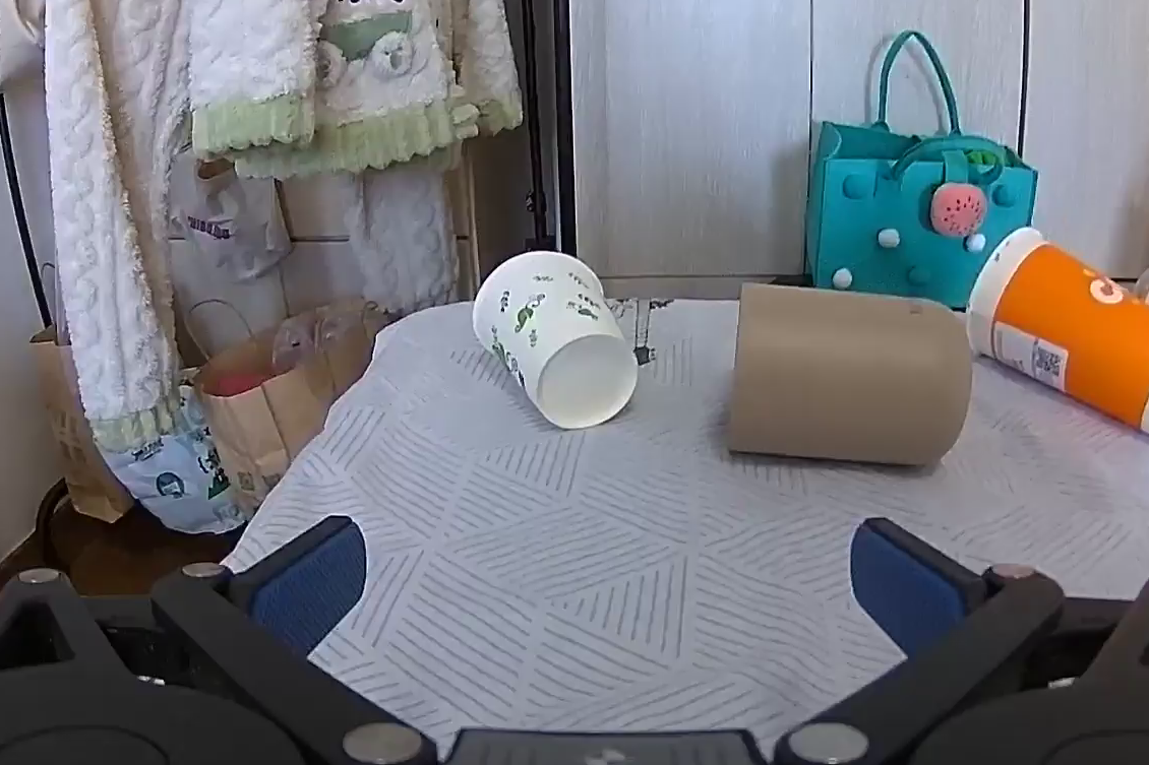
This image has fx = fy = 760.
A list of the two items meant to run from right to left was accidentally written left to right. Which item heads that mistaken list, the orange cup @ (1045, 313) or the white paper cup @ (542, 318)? the white paper cup
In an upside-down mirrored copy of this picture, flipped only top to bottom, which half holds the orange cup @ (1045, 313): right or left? right
